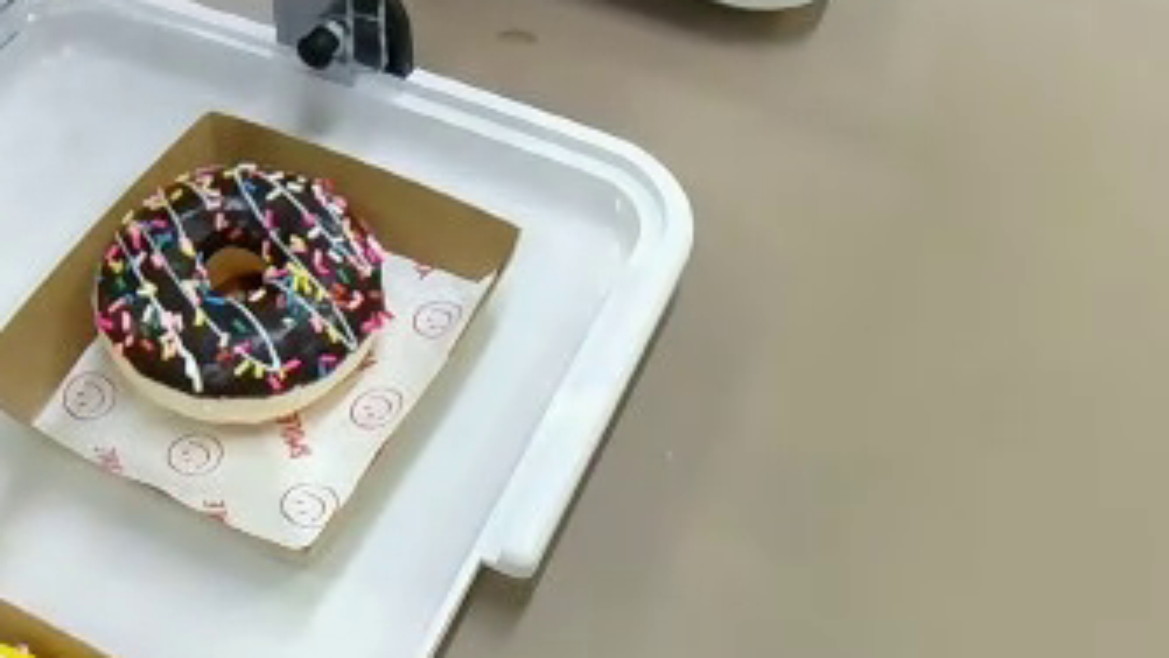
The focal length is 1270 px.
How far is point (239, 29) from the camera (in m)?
0.48
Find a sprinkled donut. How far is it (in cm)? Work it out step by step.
Pixel: (239, 285)
Endpoints: (131, 378), (349, 207)
Apparent size = √((349 - 131)² + (378 - 207)²) = 277 px
Actual size ≈ 9.0 cm
Distance = focal length · actual size / apparent size = 1270 · 9.0 / 277 = 41.3 cm
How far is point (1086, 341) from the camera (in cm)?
46.8
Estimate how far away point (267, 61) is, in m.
0.48
